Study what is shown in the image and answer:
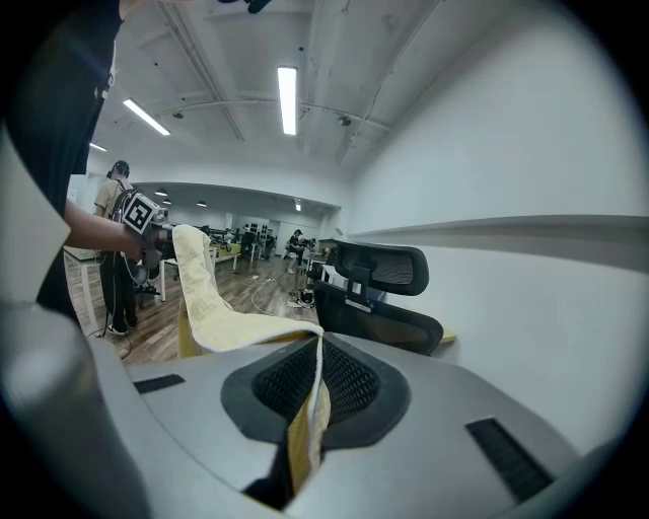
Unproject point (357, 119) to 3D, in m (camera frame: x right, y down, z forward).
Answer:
(0.478, -2.027, 1.739)

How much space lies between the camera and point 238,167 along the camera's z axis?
3.08 meters

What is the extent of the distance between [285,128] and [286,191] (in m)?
1.49

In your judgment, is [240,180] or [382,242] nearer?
[382,242]

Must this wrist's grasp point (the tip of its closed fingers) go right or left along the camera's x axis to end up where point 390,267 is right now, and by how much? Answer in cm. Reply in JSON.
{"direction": "right", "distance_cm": 20.2}

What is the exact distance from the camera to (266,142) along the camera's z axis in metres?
3.12

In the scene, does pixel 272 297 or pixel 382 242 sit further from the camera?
pixel 272 297

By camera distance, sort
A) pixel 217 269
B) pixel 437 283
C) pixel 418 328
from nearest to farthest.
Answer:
pixel 418 328 < pixel 437 283 < pixel 217 269

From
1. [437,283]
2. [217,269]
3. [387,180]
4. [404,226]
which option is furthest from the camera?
[217,269]

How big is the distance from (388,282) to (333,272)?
6.978ft

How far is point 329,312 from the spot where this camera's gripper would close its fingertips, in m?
0.57

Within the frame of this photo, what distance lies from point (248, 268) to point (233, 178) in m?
2.72

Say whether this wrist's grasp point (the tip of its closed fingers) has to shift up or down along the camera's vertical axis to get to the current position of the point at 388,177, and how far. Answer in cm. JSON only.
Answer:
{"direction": "up", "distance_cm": 114.4}

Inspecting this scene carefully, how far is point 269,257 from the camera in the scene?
5.46 metres

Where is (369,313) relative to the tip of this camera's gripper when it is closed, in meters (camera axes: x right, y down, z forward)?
(0.151, 0.122, 0.357)

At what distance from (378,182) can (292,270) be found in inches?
155.87

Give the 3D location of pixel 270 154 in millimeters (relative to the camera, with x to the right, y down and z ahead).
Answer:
(-1309, -2525, 3176)

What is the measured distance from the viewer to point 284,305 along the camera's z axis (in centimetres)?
262.0

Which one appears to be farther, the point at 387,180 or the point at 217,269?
the point at 217,269

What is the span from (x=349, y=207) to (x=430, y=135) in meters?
2.58

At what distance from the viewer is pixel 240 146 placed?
9.896 feet

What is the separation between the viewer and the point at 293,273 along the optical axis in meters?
5.11

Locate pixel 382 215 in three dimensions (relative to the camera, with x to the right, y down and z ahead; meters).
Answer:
(0.773, -0.577, 1.918)

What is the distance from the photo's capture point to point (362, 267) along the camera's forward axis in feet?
1.45

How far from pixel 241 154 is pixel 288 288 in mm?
3497

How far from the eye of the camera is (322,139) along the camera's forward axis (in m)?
2.73

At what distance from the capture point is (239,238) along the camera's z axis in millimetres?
5161
